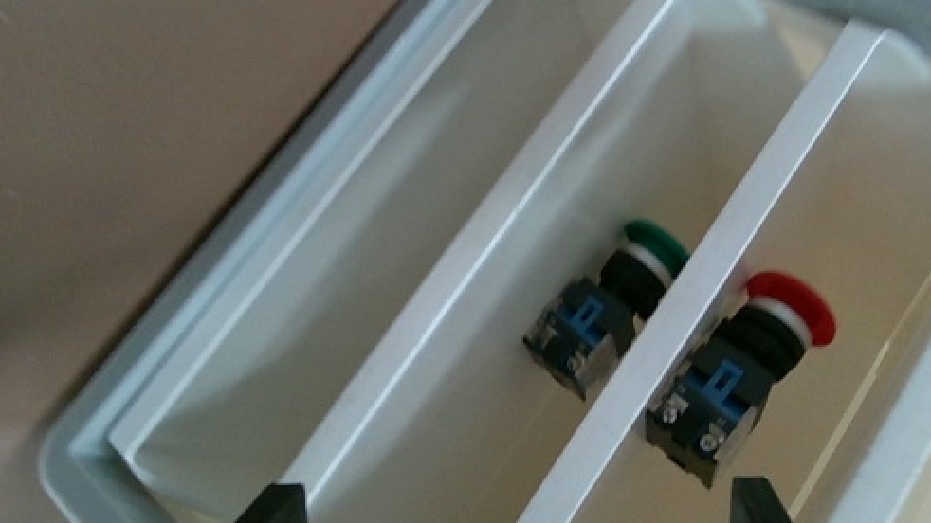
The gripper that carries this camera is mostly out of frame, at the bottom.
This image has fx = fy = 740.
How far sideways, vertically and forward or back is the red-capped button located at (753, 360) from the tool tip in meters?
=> 0.08m to the right, then 0.00m up, then 0.10m forward
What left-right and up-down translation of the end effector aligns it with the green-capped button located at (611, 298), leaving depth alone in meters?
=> 0.03m to the right, then 0.01m up
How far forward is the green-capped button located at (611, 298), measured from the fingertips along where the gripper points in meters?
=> 0.16m
